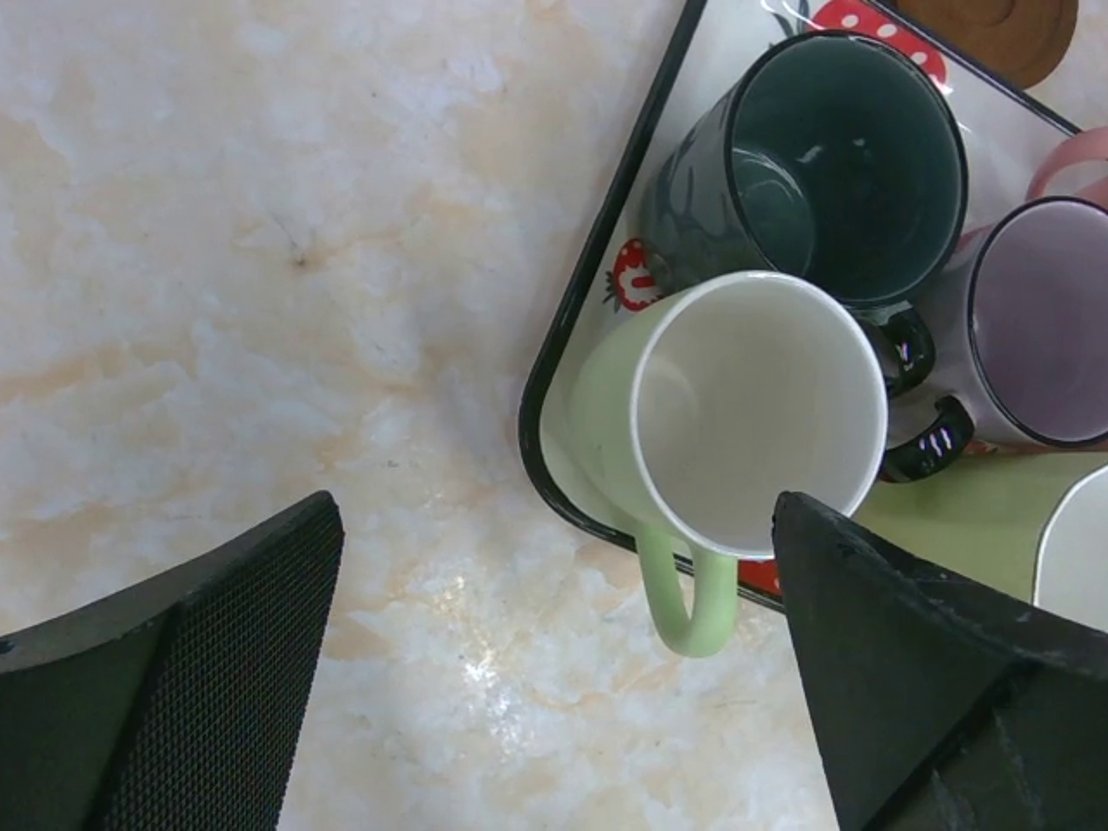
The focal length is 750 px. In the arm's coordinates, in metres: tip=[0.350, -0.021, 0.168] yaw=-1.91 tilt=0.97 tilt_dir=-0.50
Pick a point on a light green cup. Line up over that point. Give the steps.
Light green cup: at (729, 388)
Where the gripper would land: (470, 495)
Gap right in the image ≈ 0.089 m
Gap up in the image ≈ 0.039 m
Image right, in the arm's axes = (cos(yaw), sin(yaw)) = (cos(-1.91), sin(-1.91)) = (-0.333, -0.943)
Image up, in the arm's axes = (-sin(yaw), cos(yaw)) = (0.943, -0.333)
Move = gap right × image right + gap up × image up = 0.089 × (-0.333, -0.943) + 0.039 × (0.943, -0.333) = (0.007, -0.097) m
Goal = tip + move = (0.350, -0.021) + (0.007, -0.097) = (0.357, -0.118) m
Length of the move = √(0.007² + (-0.097)²) = 0.097 m
Lined up already (within 0.02 m)? 0.097 ≥ 0.02, so no
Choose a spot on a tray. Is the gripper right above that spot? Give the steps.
Tray: at (999, 108)
Where the gripper would land: (470, 495)
Gap right in the image ≈ 0.257 m
Gap up in the image ≈ 0.187 m
Image right, in the arm's axes = (cos(yaw), sin(yaw)) = (cos(-1.91), sin(-1.91)) = (-0.333, -0.943)
Image up, in the arm's axes = (-sin(yaw), cos(yaw)) = (0.943, -0.333)
Move = gap right × image right + gap up × image up = 0.257 × (-0.333, -0.943) + 0.187 × (0.943, -0.333) = (0.091, -0.305) m
Goal = tip + move = (0.350, -0.021) + (0.091, -0.305) = (0.441, -0.326) m
Length of the move = √(0.091² + (-0.305)²) = 0.318 m
Lined up (within 0.02 m)? 0.318 ≥ 0.02, so no
